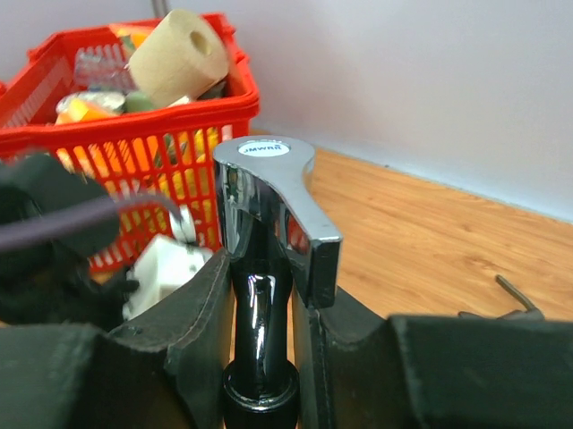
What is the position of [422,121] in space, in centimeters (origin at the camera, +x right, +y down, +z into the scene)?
(22.9, -15.9, 66.5)

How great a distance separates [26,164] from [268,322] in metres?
0.170

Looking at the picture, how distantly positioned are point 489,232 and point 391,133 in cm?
24.2

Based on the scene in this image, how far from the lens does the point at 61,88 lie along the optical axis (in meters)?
0.625

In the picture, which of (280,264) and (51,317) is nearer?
(280,264)

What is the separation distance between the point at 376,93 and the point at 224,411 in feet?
2.179

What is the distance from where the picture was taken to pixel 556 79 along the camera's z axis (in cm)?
53.0

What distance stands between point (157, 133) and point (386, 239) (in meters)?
0.354

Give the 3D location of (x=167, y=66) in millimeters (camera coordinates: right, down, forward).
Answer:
(-170, -212, 538)

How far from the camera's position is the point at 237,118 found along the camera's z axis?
0.396 m

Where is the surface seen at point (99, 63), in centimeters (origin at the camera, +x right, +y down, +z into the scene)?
(-33.5, -27.2, 66.3)

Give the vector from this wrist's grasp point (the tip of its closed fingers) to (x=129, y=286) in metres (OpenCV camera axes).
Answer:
(-0.105, 0.038, 0.139)

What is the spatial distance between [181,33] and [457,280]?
50.2 cm

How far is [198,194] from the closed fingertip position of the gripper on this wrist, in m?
0.330

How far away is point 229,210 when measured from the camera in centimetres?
10.6

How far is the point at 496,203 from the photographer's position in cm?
62.8

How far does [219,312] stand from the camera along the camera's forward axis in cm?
10.0

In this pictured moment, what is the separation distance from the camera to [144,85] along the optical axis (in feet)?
1.858

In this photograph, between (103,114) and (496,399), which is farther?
(103,114)

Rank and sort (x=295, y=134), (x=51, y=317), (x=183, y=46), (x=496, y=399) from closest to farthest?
(x=496, y=399) → (x=51, y=317) → (x=183, y=46) → (x=295, y=134)

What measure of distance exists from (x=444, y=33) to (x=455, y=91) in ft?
0.289

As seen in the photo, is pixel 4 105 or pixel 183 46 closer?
pixel 4 105

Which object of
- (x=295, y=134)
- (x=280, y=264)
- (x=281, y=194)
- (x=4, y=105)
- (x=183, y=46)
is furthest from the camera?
(x=295, y=134)

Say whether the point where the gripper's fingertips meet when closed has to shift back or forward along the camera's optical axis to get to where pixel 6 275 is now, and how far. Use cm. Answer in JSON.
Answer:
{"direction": "forward", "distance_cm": 6.0}

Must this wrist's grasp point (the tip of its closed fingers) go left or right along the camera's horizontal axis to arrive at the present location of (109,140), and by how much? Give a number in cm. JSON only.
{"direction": "left", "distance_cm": 16.4}

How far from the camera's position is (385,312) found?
47.1 centimetres

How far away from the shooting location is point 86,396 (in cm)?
3.5
